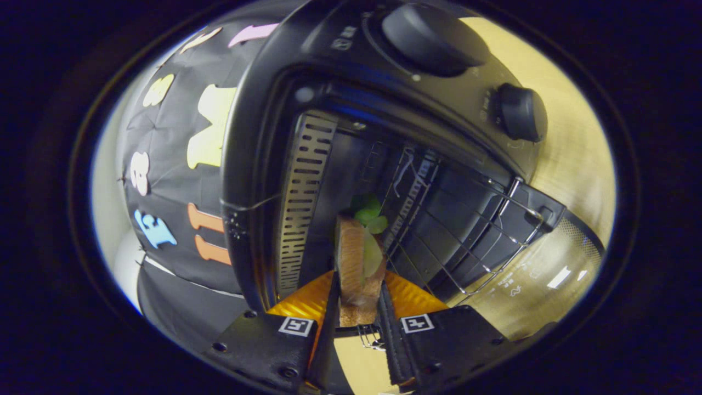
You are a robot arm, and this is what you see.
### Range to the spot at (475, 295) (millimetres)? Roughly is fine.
111

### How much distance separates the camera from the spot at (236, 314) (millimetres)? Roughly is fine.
550

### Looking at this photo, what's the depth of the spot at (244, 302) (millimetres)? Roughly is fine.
630

